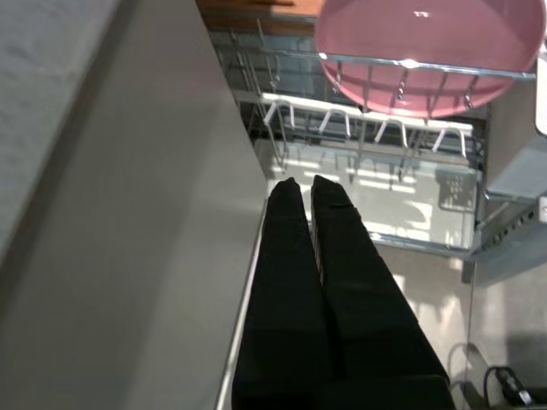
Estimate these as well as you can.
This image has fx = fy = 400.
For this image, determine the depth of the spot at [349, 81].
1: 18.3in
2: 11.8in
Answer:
1
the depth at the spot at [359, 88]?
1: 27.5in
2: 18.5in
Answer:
2
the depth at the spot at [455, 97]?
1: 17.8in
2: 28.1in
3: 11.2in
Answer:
1
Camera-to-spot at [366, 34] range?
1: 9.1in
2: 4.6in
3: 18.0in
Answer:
3
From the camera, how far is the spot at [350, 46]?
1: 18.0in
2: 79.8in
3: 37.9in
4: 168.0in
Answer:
1
